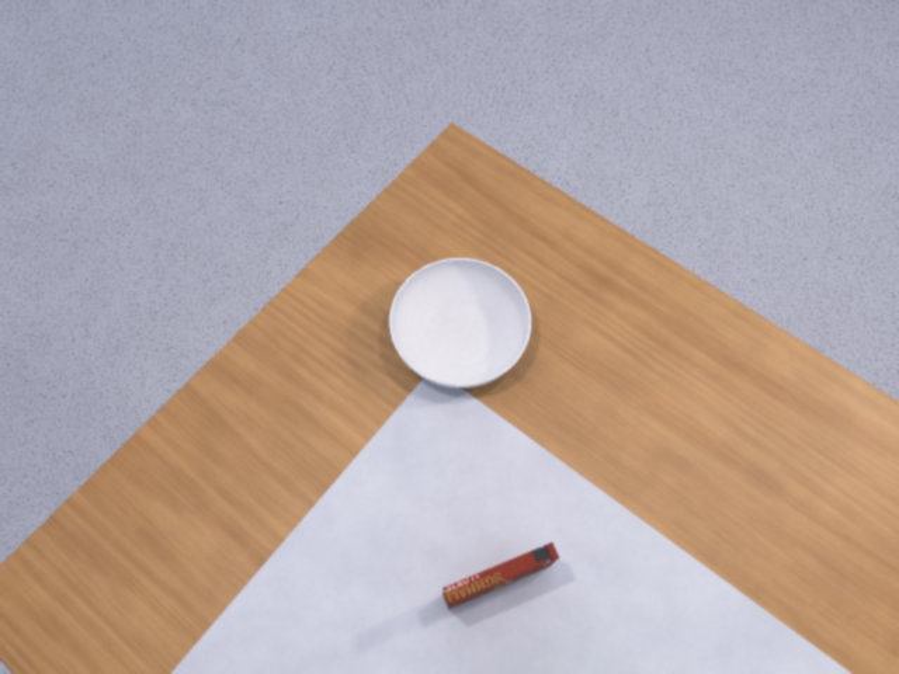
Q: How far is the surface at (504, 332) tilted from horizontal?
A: 26 deg
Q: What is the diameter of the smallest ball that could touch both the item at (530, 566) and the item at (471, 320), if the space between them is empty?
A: 0.144 m
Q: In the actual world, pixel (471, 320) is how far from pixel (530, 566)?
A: 0.237 m
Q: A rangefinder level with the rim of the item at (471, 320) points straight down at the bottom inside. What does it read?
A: 0.030 m
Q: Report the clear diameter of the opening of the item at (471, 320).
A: 0.123 m
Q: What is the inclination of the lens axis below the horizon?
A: 65 deg
